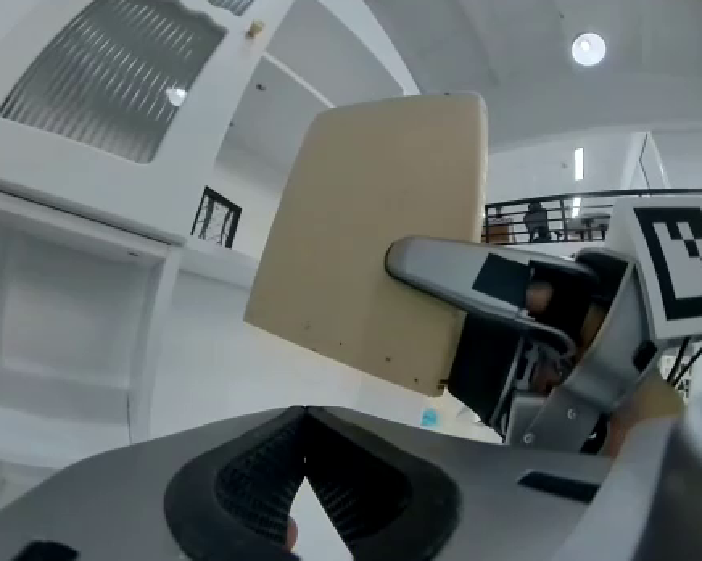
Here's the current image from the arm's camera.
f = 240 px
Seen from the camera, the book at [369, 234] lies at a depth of 16 centimetres.
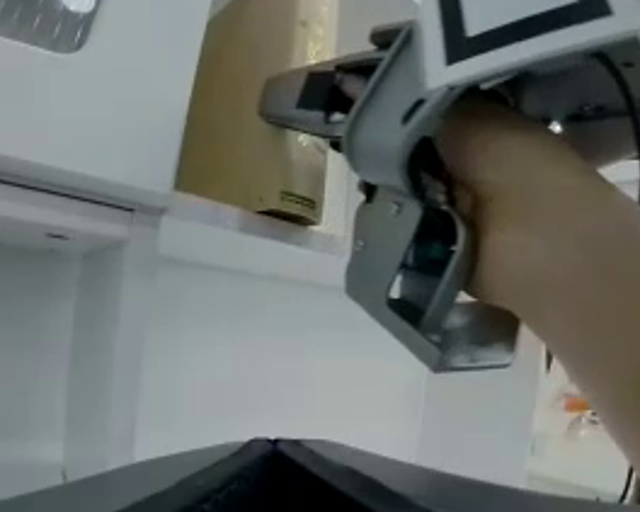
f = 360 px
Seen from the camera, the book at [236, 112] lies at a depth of 25 centimetres.
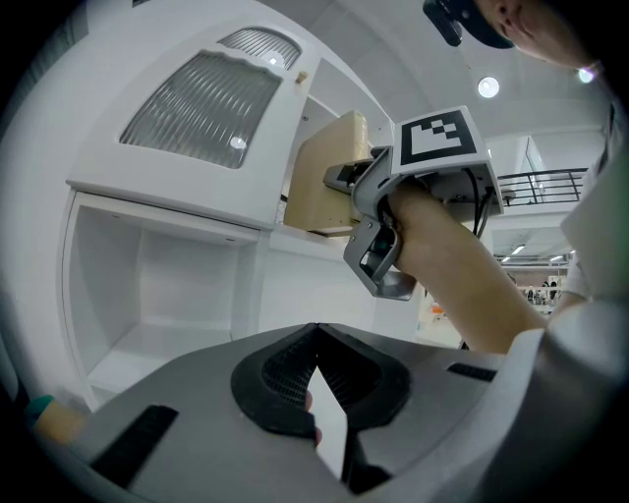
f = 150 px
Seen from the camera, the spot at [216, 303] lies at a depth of 33 centimetres.
